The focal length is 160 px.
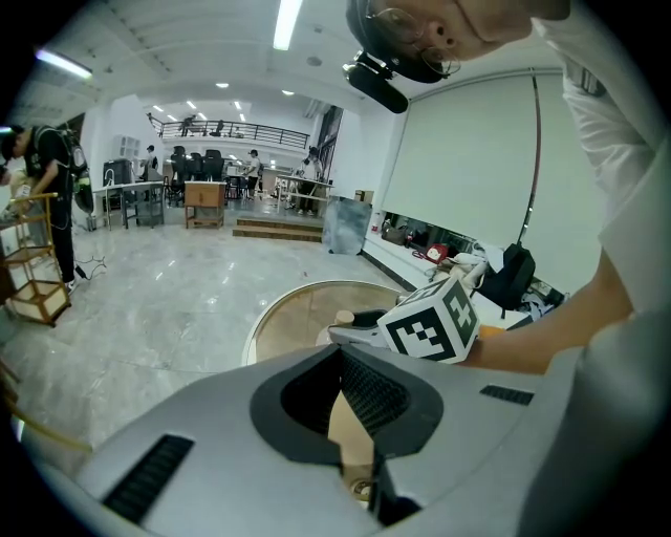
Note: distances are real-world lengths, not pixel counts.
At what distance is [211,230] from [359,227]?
2.313m

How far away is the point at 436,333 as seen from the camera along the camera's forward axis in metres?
0.116

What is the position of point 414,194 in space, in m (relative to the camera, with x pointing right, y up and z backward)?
(0.941, 0.875, -1.718)

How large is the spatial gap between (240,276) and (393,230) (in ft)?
5.705

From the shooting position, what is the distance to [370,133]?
2.166 metres

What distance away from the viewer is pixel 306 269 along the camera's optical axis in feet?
5.306

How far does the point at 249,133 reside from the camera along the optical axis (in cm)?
392.0

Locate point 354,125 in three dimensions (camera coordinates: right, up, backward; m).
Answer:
(0.361, 2.879, -2.588)

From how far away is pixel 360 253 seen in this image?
243.0 cm

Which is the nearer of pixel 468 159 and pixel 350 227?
pixel 468 159

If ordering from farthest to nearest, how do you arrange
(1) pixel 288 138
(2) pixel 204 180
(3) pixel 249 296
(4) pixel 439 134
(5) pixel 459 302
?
1. (1) pixel 288 138
2. (2) pixel 204 180
3. (4) pixel 439 134
4. (3) pixel 249 296
5. (5) pixel 459 302

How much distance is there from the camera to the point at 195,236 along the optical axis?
1.741 metres

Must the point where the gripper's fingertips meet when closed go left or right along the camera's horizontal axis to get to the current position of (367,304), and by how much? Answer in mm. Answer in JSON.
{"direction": "right", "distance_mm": 108}

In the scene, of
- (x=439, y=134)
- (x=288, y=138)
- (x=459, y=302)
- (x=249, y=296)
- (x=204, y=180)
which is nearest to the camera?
(x=459, y=302)

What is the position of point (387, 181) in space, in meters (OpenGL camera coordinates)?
(0.714, 1.204, -2.045)

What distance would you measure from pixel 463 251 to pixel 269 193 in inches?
200.03

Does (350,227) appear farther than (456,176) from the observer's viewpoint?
Yes

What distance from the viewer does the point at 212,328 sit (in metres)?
0.695

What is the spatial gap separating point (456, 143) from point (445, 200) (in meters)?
0.658

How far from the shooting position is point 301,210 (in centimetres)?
356.1

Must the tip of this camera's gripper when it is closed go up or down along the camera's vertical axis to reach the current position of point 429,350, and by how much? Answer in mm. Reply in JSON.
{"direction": "down", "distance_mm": 21}

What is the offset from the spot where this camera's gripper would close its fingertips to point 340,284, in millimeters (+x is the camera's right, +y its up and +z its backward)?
(3, -13, -460)

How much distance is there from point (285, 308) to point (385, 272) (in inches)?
67.26

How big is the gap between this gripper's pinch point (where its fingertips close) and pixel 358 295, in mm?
488

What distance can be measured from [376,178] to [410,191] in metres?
0.577

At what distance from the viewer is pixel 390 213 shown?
7.268 ft

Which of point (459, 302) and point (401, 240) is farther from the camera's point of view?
point (401, 240)
